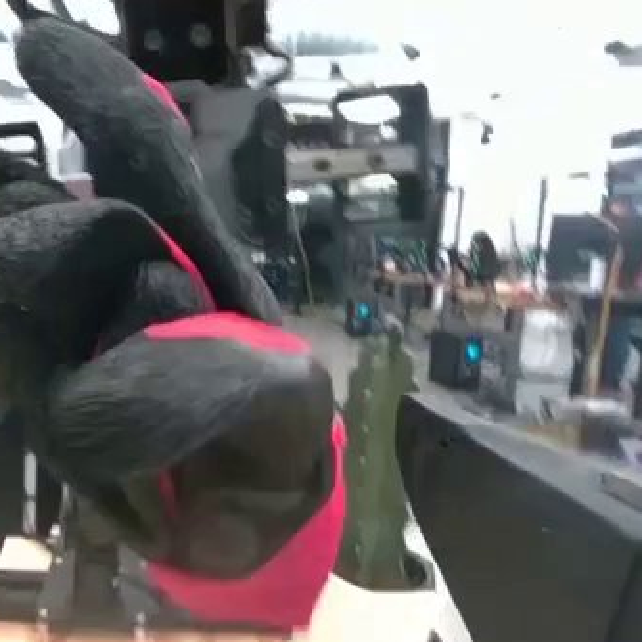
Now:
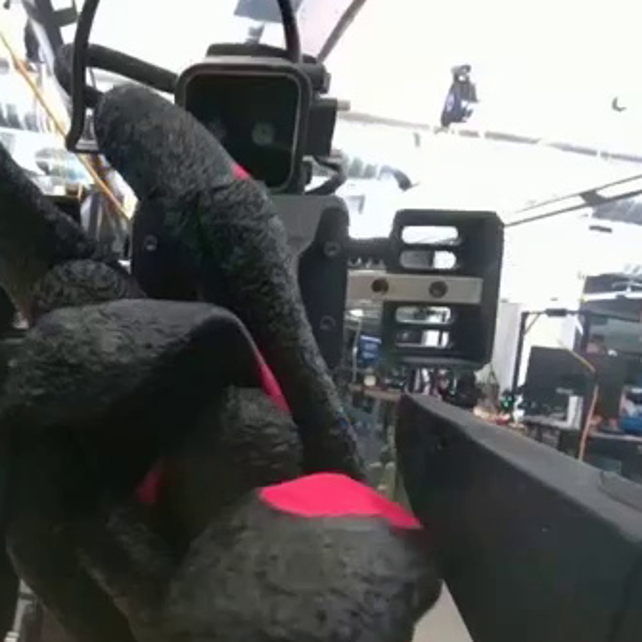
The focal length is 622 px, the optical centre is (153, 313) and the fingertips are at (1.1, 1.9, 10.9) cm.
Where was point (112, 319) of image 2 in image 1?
[25, 220]
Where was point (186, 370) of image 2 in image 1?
[95, 251]
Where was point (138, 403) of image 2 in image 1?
[61, 281]
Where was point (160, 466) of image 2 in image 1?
[102, 339]
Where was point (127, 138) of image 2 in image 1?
[42, 70]
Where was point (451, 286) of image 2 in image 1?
[387, 156]
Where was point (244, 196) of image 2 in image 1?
[142, 103]
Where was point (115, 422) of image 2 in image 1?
[50, 304]
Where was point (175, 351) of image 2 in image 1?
[78, 237]
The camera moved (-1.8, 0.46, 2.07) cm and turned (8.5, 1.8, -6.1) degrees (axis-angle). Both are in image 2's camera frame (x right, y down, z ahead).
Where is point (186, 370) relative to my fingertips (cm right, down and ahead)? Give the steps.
Match in image 1: (95, 251)
Lens distortion: small
Without the rotation = (95, 251) rotated by (-8.5, -1.8, 6.1) degrees = (78, 336)
Parallax in x = 78 − 186 = -108 px
Pixels from centre = 78 − 153 = -75 px
Depth = (focal length × move right − pixels from centre × move ahead) / parallax = (622 × (-1.8) − (-75) × 2.07) / (-108) = (-1119.6 − (-155.25)) / (-108) = -964.35 / (-108) = 8.9 cm
Right of the camera = (x − centre x) × depth / focal length = (186 − 153) × 8.9 / 622 = 0.5 cm
Down from the camera = (y − centre y) × depth / focal length = (370 − 313) × 8.9 / 622 = 0.8 cm
From the fingertips = (right, down, depth) − fingertips = (0.5, 0.8, 8.9) − (1.1, 1.9, 10.9) = (-0.6, -1.1, -2.0) cm
Would the fingertips close on that exact spot? maybe
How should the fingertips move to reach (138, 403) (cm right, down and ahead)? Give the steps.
Match in image 1: (61, 281)
Lens distortion: small
Without the rotation = (61, 281) rotated by (-8.5, -1.8, 6.1) degrees = (40, 363)
Parallax in x = 40 − 138 = -98 px
Pixels from centre = 40 − 153 = -113 px
Depth = (focal length × move right − pixels from centre × move ahead) / parallax = (622 × (-1.8) − (-113) × 2.07) / (-98) = (-1119.6 − (-233.91)) / (-98) = -885.69 / (-98) = 9.0 cm
Right of the camera = (x − centre x) × depth / focal length = (138 − 153) × 9.0 / 622 = -0.2 cm
Down from the camera = (y − centre y) × depth / focal length = (403 − 313) × 9.0 / 622 = 1.3 cm
From the fingertips = (right, down, depth) − fingertips = (-0.2, 1.3, 9.0) − (1.1, 1.9, 10.9) = (-1.3, -0.6, -1.9) cm
Would the fingertips close on that exact spot? maybe
